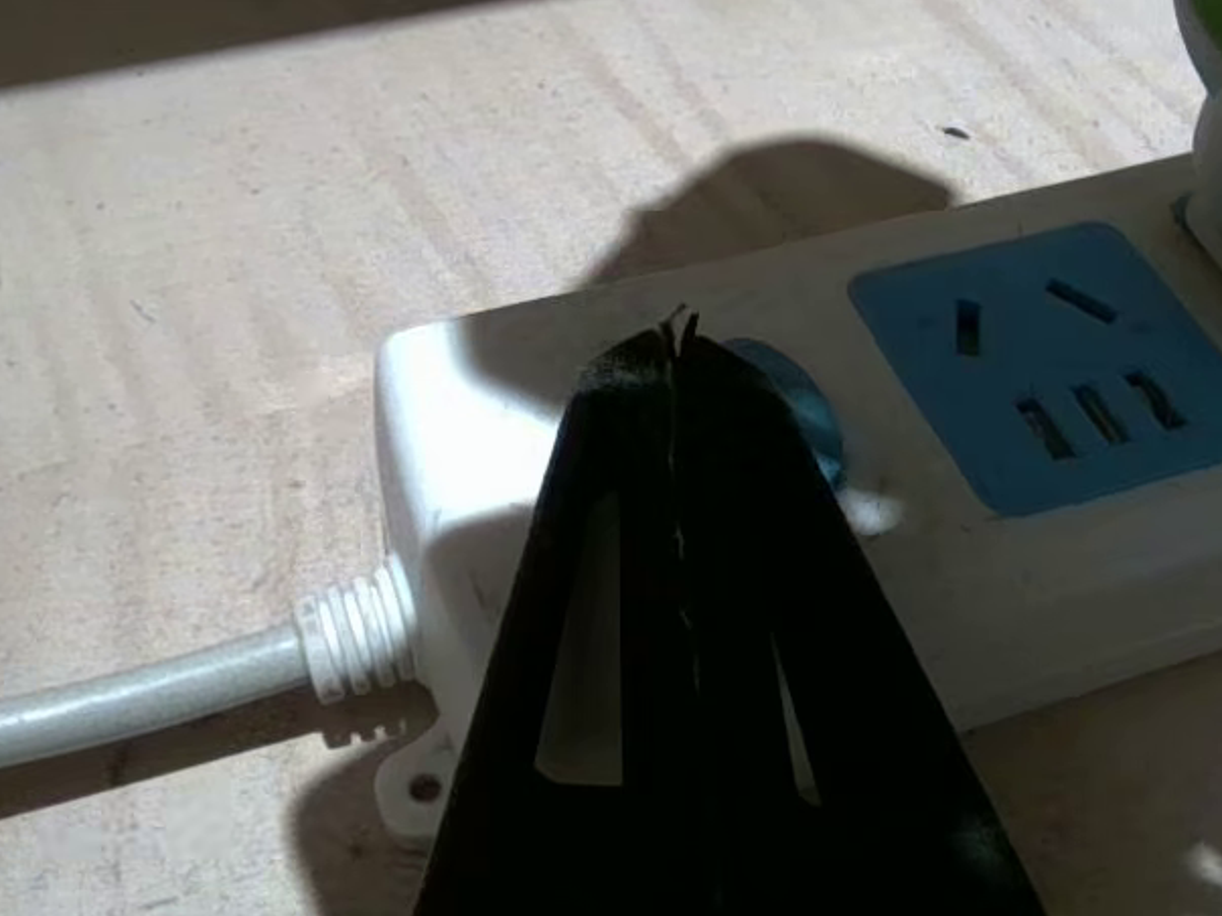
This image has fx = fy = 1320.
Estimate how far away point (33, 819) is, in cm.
12.8
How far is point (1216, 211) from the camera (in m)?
0.13
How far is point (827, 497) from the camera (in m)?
0.10
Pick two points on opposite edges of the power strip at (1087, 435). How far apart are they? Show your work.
Physical size ≈ 5.2 cm
Opposite edges: (1033, 192), (1140, 670)
Size in pixels = √((1140 - 1033)² + (670 - 192)²) = 490 px
